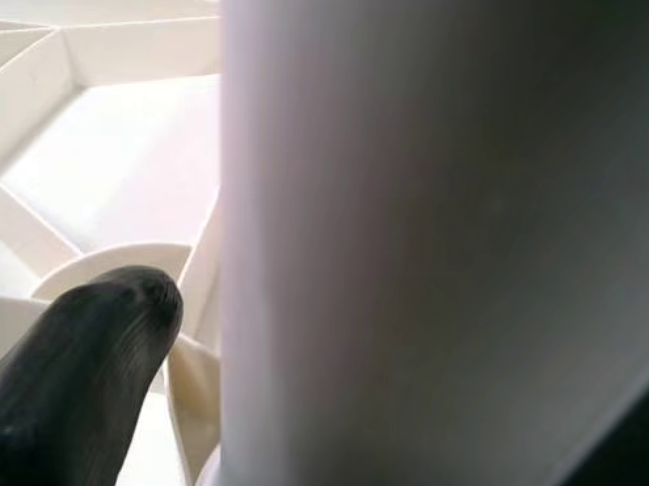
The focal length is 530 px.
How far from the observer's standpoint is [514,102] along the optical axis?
66 millimetres

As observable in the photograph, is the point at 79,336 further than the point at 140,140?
No

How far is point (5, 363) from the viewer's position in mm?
75

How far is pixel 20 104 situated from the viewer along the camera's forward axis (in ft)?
0.86

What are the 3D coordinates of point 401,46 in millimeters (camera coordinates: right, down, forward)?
(10, -26, 70)

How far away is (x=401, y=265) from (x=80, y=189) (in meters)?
0.20

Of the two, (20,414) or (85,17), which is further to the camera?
(85,17)

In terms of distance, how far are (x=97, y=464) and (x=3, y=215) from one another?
0.17m

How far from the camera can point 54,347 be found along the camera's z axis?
6.5cm

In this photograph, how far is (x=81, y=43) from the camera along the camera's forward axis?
29.6cm

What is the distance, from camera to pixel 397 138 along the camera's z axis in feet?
0.23

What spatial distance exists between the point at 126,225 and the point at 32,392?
0.534 feet

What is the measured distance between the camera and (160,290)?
0.09 meters

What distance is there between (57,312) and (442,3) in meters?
0.07

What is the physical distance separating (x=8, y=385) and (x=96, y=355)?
0.42 inches

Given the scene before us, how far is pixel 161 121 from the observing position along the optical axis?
11.27 inches

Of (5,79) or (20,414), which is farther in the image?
(5,79)

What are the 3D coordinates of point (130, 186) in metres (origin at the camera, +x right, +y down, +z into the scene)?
(-0.088, -0.026, 0.237)

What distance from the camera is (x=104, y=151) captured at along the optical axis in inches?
10.12

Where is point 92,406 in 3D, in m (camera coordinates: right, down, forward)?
(-0.028, 0.020, 0.063)

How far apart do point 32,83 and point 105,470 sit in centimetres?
27.0
